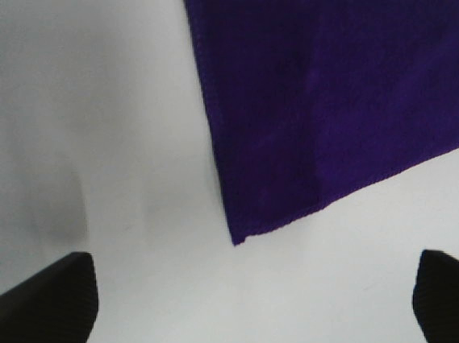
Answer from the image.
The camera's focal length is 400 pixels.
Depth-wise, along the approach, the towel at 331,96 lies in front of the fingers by 7.8 centimeters.
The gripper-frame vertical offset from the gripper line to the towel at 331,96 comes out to 4.2 centimeters up.
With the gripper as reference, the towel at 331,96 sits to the right.
